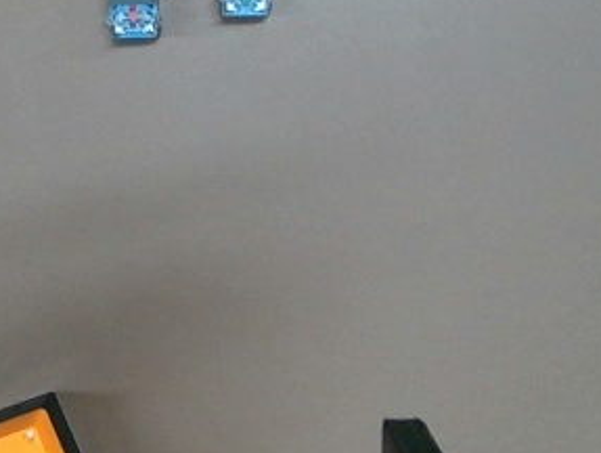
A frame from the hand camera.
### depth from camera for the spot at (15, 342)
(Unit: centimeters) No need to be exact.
About 62 cm.

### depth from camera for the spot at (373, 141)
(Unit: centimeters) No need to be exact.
About 60 cm.

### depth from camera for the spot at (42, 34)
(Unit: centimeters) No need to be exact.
About 57 cm.

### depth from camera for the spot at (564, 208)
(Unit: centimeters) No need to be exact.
About 62 cm.

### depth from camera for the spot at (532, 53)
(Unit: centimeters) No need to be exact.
About 60 cm.

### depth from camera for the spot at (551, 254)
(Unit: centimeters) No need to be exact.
About 63 cm.

